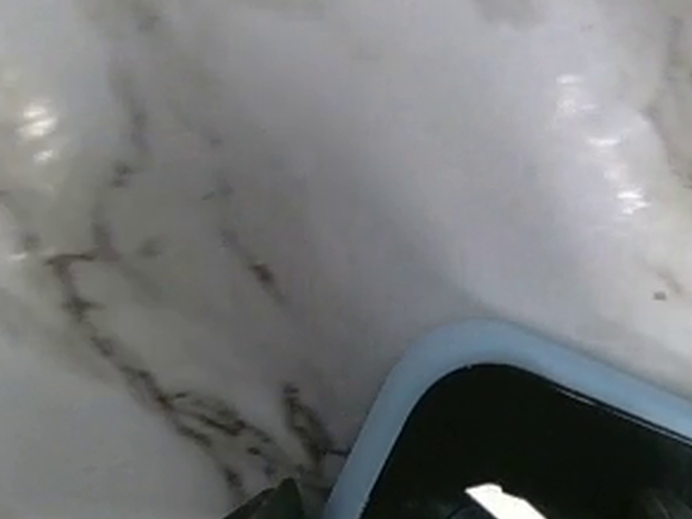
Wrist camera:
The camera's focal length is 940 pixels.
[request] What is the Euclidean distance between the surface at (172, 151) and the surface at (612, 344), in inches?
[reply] 2.8
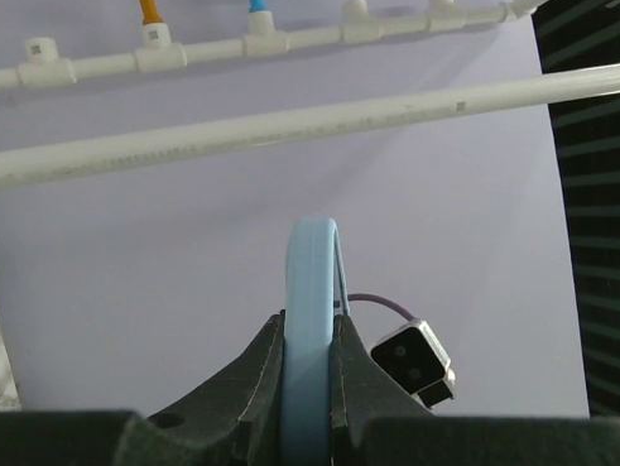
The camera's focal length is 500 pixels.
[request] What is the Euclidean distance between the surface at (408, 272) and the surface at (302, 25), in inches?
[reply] 17.3
